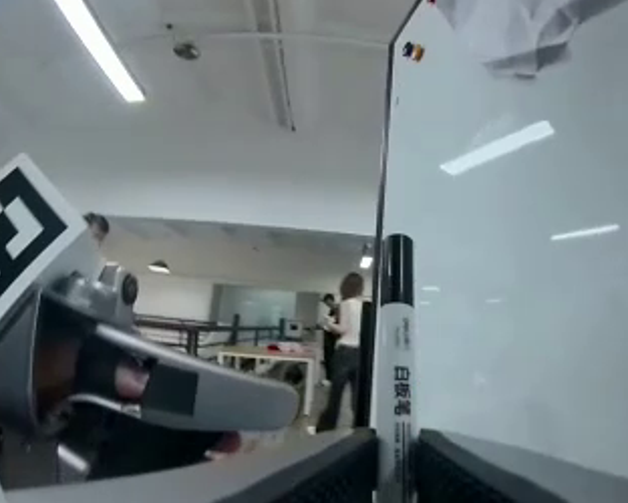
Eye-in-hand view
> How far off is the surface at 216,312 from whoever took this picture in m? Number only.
4.09
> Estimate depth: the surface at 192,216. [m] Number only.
3.39
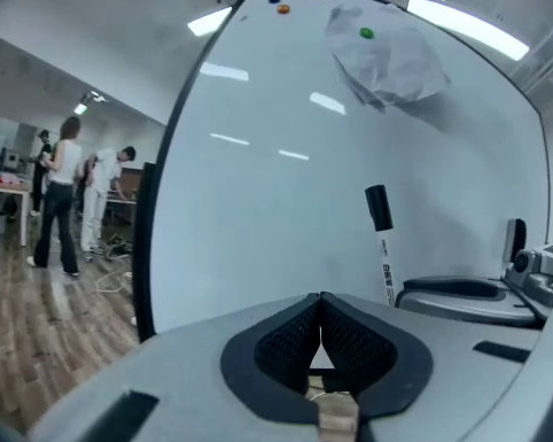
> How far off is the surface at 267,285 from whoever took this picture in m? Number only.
0.27
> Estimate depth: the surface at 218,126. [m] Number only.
0.26
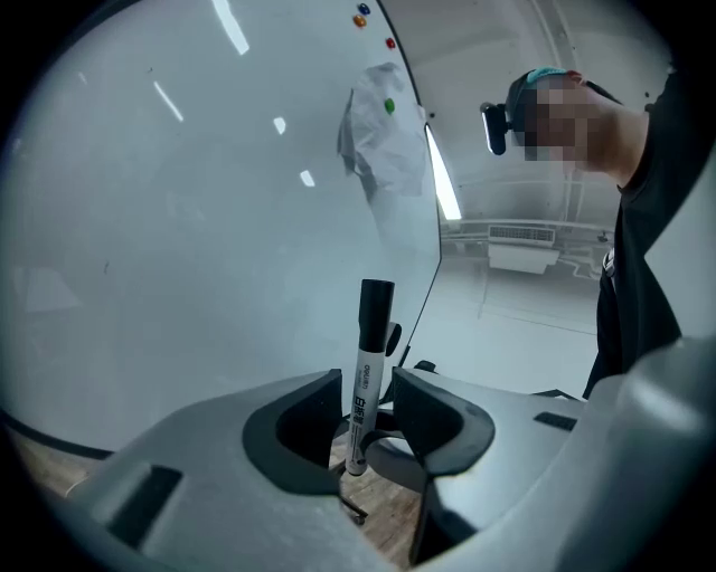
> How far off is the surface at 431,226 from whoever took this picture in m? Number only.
0.66
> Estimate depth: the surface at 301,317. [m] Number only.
0.24
